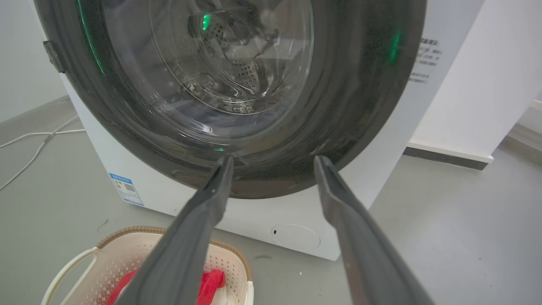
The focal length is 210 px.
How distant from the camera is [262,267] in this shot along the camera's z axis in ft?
1.61

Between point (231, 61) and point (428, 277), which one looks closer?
point (231, 61)

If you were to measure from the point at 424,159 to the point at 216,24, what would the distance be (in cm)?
94.7

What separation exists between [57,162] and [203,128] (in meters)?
0.78

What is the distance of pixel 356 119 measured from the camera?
0.23 meters

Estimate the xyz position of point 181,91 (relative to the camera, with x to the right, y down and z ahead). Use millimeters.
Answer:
(-151, -103, 360)

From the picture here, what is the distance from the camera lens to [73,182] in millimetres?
679

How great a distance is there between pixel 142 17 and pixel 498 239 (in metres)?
1.01

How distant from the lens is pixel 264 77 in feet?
1.02

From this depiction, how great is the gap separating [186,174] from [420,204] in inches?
28.28

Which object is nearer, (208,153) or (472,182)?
(208,153)

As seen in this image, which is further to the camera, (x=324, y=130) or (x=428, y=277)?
(x=428, y=277)

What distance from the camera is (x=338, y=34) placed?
0.20 metres

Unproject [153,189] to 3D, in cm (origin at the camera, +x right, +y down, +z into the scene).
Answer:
(-28.9, 9.7, 51.7)

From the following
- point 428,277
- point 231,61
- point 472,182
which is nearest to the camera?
point 231,61

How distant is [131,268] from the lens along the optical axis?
1.347 ft

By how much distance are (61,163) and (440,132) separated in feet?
4.57

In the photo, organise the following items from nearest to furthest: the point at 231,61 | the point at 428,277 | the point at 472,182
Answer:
the point at 231,61 → the point at 428,277 → the point at 472,182

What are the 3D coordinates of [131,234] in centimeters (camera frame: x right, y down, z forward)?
(-26.3, 16.0, 39.2)

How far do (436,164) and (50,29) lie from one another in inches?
45.93

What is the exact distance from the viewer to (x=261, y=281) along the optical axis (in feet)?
1.53

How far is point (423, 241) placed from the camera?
1.864ft

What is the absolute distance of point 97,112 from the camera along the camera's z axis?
34.5cm
